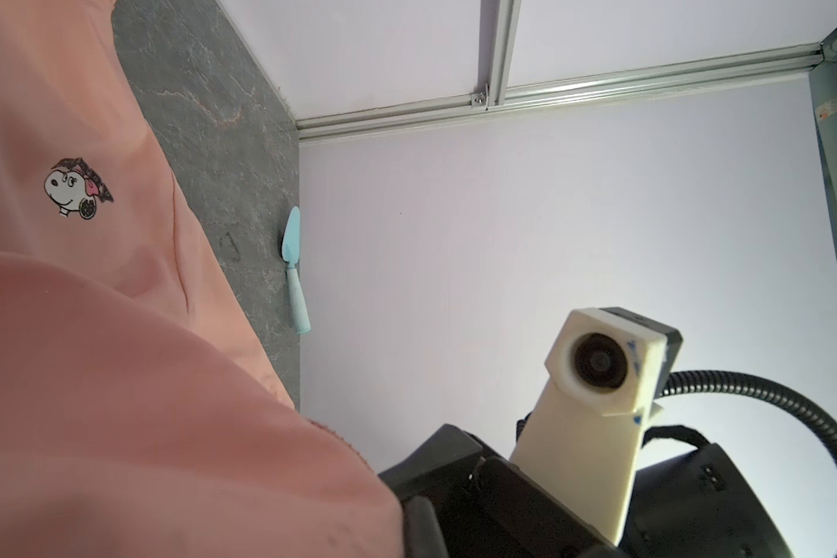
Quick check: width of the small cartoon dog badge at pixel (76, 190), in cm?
3.3
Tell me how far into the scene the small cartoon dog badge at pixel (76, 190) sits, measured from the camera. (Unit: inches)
10.6
